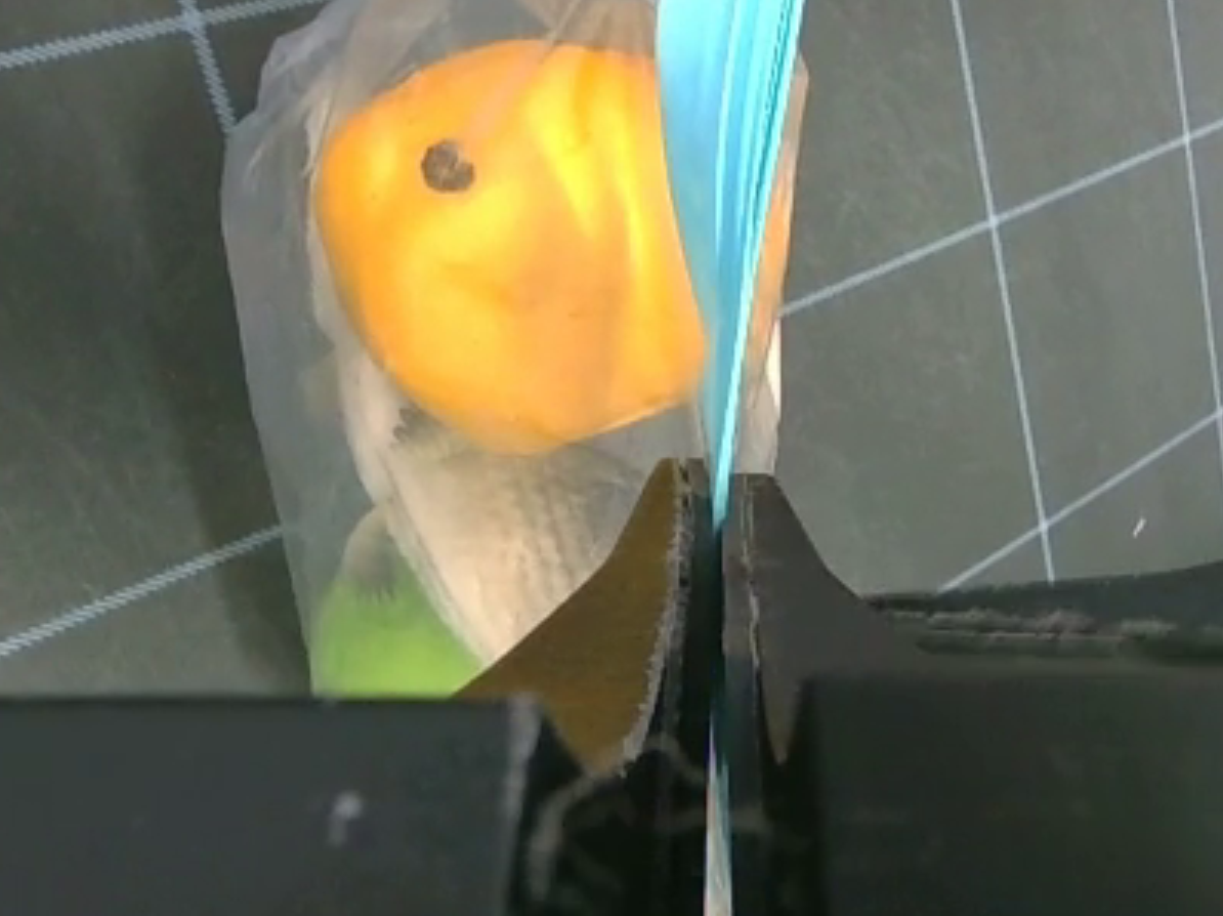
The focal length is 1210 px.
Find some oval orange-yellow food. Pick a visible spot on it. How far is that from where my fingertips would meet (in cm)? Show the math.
Where the fingertips would meet: at (716, 490), depth ≈ 14.9 cm
Oval orange-yellow food: at (499, 229), depth ≈ 16.4 cm
Forward = object depth − fingertip depth = 16.4 − 14.9 = 1.5 cm
Right of the fingertips ≈ -3.0 cm
Down from the fingertips ≈ -3.4 cm
Straight-line distance = √(forward² + right² + down²) = √(1.5² + (-3.0)² + (-3.4)²) = 4.8 cm
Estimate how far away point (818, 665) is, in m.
0.08
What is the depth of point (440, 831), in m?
0.03
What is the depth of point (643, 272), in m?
0.16
